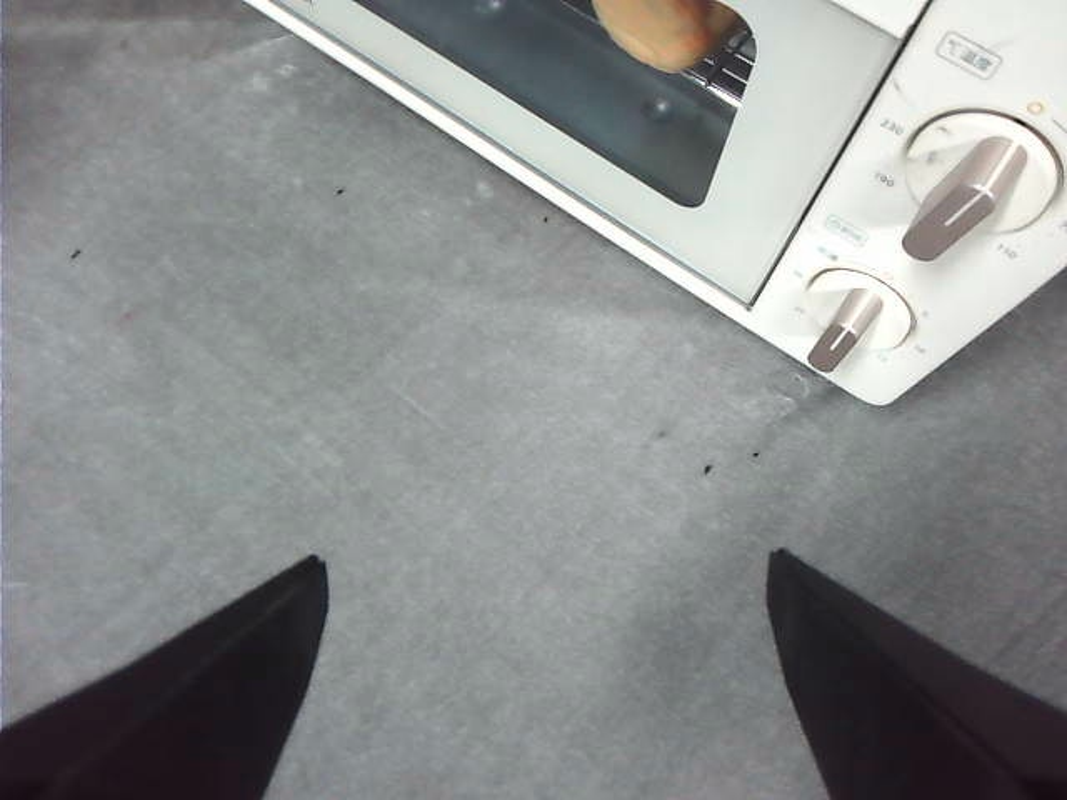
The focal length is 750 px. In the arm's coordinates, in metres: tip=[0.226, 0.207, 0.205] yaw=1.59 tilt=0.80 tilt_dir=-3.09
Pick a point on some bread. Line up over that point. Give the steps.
Bread: pixel (664, 27)
Spot straight below the gripper: (561, 673)
Error right in the image ~ 0.036 m
Error up in the image ~ 0.194 m
Image right, in the arm's axes = (cos(yaw), sin(yaw)) = (cos(1.59), sin(1.59)) = (-0.019, 1.000)
Image up, in the arm's axes = (-sin(yaw), cos(yaw)) = (-1.000, -0.019)
Move = error right * image right + error up * image up = 0.036 * (-0.019, 1.000) + 0.194 * (-1.000, -0.019) = (-0.195, 0.032) m
Target = tip + move = (0.226, 0.207) + (-0.195, 0.032) = (0.031, 0.239) m
Length of the move = sqrt((-0.195)**2 + 0.032**2) = 0.198 m
Lined up already (within 0.02 m)? 0.198 >= 0.02, so no
